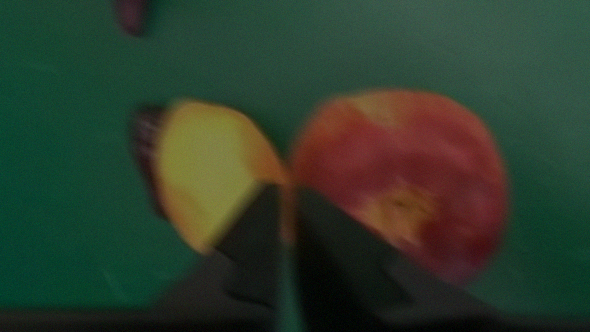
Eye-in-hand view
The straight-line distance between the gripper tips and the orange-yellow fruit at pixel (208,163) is 9.6 cm.
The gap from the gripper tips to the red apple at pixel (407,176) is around 5.6 cm.
